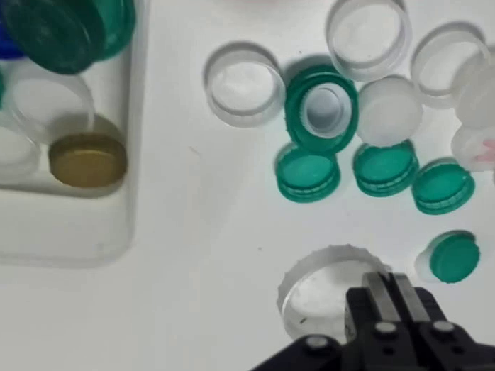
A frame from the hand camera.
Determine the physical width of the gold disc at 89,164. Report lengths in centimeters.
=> 3.8 centimeters.
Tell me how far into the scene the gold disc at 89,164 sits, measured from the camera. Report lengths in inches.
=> 10.0 inches.
